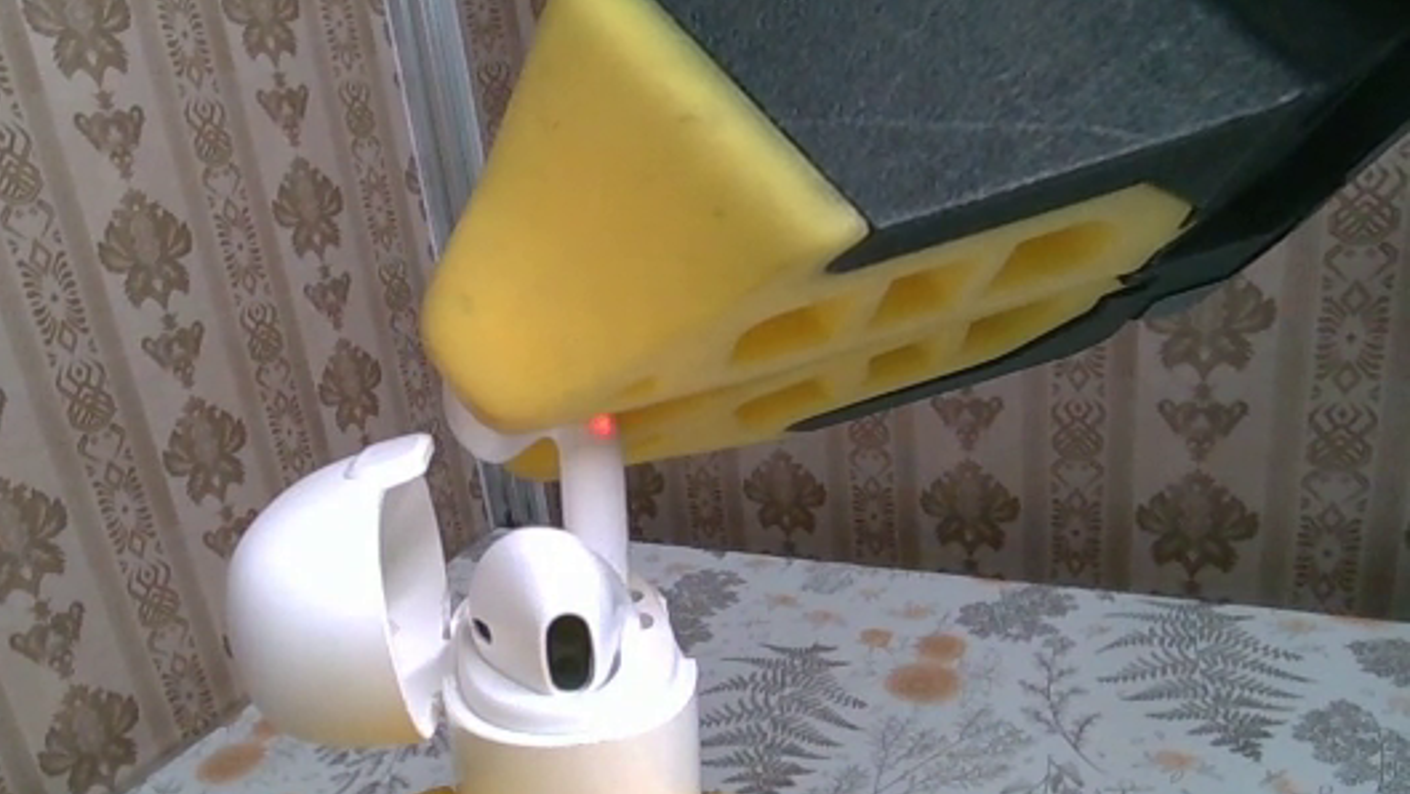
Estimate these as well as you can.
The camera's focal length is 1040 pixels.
**depth from camera for the earbud
[centimetres]**
8 cm

